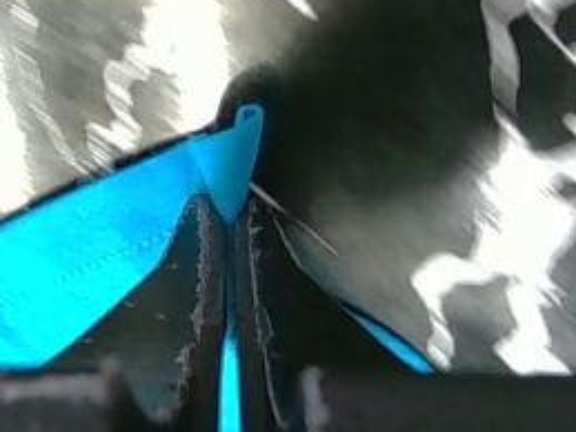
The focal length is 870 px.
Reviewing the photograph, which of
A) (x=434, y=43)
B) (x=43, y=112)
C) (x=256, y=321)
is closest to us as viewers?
(x=256, y=321)

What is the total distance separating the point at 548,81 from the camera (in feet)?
0.415

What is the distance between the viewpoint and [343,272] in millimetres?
156

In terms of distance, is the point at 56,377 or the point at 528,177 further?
the point at 528,177

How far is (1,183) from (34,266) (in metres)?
0.018

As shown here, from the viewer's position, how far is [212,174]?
14.5cm

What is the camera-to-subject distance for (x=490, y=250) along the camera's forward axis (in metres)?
0.146

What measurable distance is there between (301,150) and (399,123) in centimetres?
1.7

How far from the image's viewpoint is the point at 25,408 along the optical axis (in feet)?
0.113

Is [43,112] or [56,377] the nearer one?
[56,377]

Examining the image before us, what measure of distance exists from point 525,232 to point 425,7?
41 mm

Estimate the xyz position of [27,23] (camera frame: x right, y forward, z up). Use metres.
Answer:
(-0.043, 0.140, 0.032)

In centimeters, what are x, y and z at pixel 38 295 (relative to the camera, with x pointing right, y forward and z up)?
(-5.0, 17.3, -1.5)

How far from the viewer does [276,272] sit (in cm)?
11.0

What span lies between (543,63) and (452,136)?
0.018 metres

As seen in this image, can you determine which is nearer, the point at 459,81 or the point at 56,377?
the point at 56,377

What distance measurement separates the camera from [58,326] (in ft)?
0.581

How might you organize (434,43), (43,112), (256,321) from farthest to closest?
1. (43,112)
2. (434,43)
3. (256,321)

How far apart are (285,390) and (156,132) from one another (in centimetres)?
8.0

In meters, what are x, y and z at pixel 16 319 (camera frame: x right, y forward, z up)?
(-0.056, 0.179, -0.021)

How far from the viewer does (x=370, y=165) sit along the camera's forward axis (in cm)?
14.2

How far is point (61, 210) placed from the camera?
0.160 m
